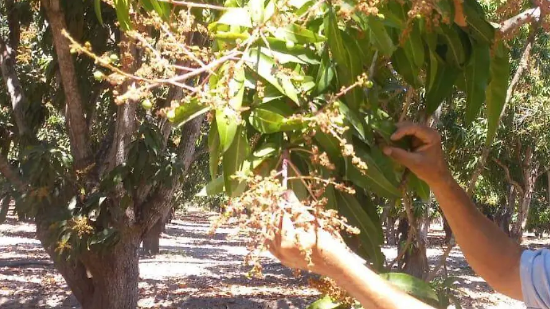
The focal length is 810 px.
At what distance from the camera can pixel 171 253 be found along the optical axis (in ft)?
64.7

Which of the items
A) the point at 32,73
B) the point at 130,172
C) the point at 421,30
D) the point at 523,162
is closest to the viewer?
the point at 421,30

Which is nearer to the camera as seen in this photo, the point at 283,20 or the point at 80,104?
the point at 283,20

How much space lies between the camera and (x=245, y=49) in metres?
1.25

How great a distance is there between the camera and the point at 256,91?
127 centimetres

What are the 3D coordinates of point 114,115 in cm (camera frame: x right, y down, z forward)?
(-138, -34, 735)

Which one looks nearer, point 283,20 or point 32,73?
point 283,20

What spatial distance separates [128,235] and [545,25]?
5.47m

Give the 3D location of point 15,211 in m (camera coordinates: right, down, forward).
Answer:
(-2.10, 0.45, 7.08)

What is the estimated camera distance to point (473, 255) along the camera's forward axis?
1.90m

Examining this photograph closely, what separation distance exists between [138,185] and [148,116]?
75 cm

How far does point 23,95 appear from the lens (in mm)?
7234

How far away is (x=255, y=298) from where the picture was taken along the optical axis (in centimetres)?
1085

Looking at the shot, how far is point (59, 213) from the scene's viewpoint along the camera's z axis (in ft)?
21.3

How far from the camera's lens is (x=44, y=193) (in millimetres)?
6342

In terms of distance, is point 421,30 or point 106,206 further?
point 106,206

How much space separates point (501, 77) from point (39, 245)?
19656 mm

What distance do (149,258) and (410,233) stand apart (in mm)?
15346

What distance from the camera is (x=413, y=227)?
1898 millimetres

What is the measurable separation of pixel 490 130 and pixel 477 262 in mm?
366

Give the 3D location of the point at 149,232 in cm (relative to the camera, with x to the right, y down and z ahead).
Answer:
(-101, 63, 689)

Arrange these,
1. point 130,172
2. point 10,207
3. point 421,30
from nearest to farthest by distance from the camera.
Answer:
point 421,30, point 130,172, point 10,207

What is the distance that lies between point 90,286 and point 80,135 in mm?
1301
